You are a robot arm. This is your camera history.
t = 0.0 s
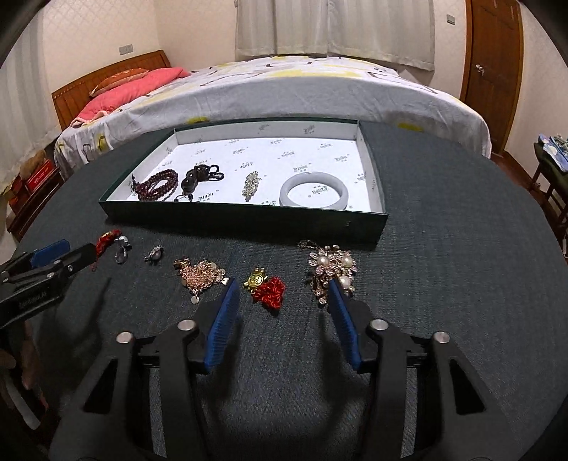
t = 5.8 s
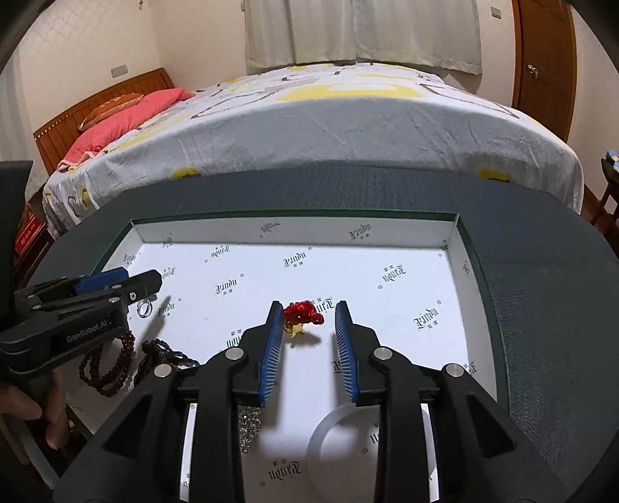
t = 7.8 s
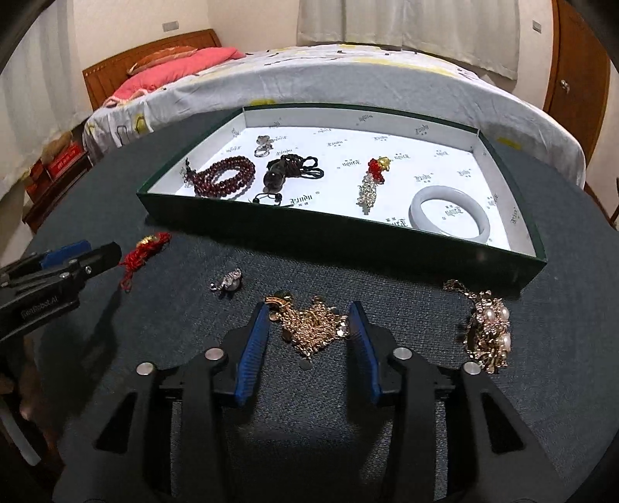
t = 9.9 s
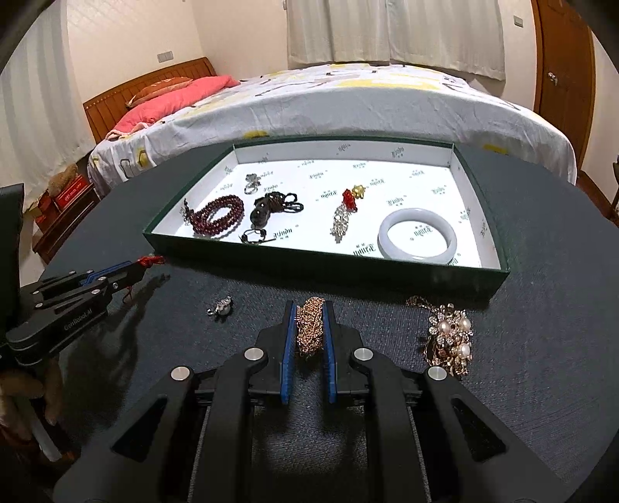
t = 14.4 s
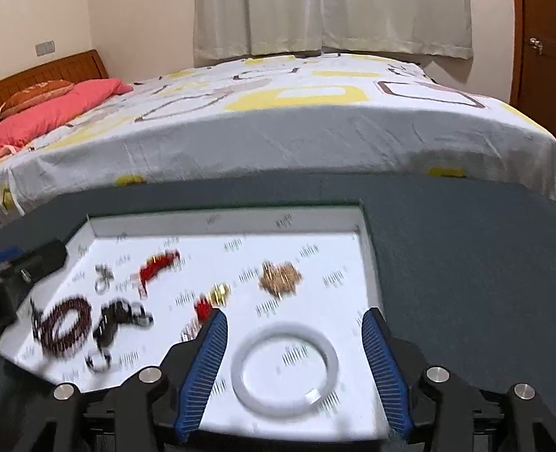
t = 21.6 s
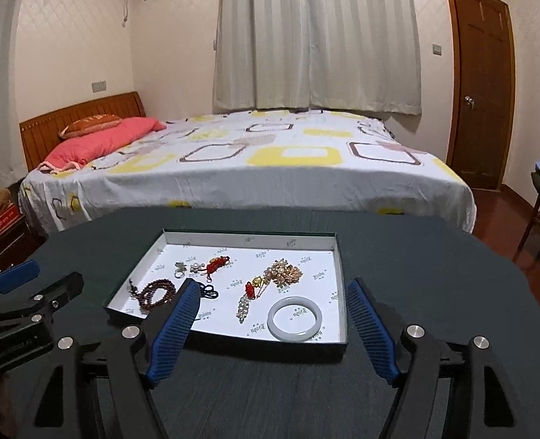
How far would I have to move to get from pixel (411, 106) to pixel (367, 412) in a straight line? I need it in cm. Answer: 202.0 cm
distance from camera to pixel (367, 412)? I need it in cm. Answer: 17.9 cm
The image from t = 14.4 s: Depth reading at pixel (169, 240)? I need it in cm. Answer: 32.0 cm
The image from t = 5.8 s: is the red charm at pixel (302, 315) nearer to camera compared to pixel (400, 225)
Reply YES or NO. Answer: YES
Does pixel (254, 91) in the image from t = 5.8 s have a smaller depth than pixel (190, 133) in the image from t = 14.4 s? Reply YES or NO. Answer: NO
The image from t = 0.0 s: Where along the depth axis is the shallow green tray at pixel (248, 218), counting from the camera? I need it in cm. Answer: 17.8 cm
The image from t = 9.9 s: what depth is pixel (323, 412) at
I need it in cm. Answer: 11.2 cm
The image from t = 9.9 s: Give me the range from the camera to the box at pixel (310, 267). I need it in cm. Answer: 16.3 cm
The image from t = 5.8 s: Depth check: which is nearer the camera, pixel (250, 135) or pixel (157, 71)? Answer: pixel (250, 135)
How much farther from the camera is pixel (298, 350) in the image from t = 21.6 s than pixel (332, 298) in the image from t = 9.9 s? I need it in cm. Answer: 7.3 cm
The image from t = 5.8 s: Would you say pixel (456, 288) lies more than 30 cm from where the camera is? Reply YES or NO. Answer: NO
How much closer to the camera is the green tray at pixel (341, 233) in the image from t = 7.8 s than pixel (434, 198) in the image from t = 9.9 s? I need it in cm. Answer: 9.2 cm
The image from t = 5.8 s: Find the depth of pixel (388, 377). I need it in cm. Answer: 6.6 cm
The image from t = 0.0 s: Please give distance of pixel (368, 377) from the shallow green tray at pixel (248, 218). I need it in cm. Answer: 14.9 cm
